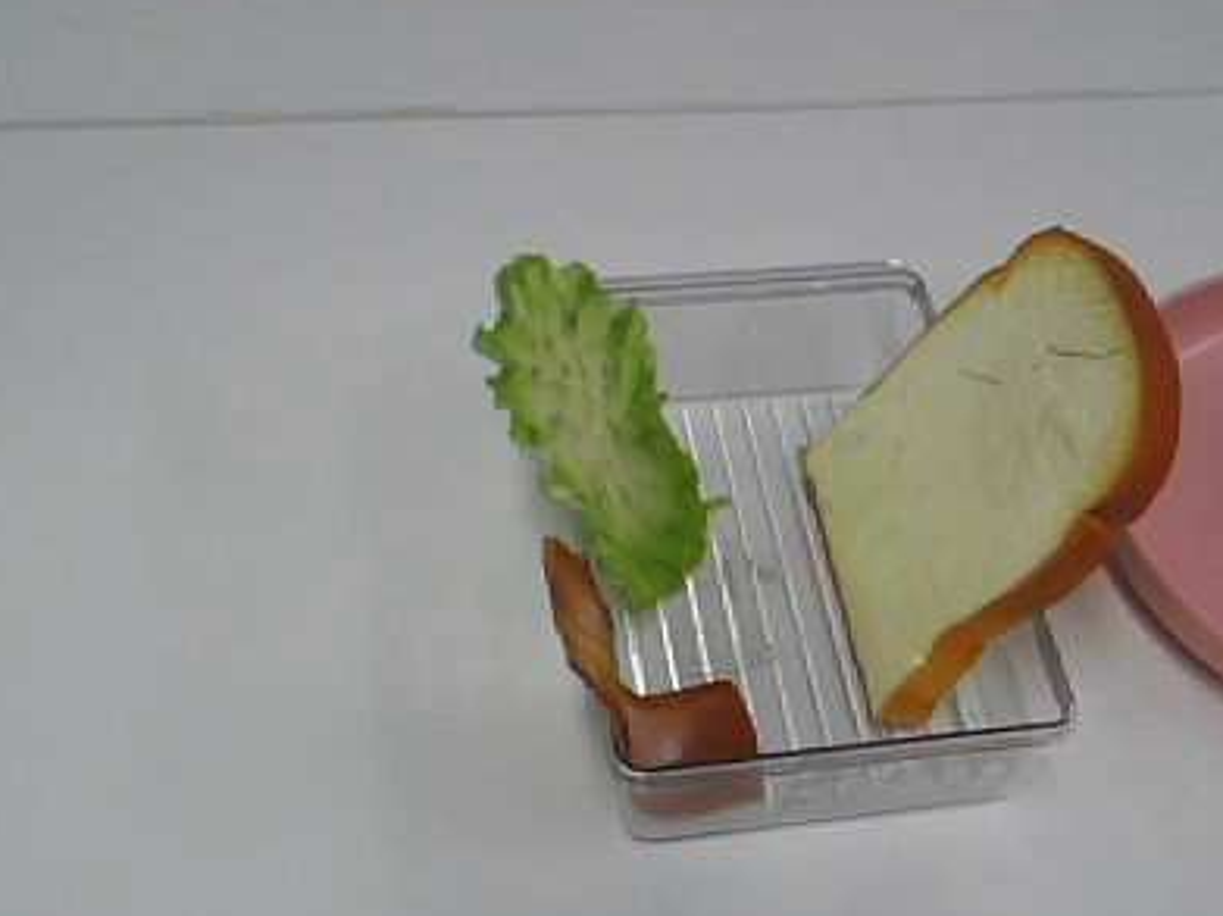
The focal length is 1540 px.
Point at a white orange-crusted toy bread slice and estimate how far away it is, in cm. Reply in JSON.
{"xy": [983, 492], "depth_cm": 45.2}
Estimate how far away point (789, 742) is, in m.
0.477
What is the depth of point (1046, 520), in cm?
42.7
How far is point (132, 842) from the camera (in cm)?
44.0
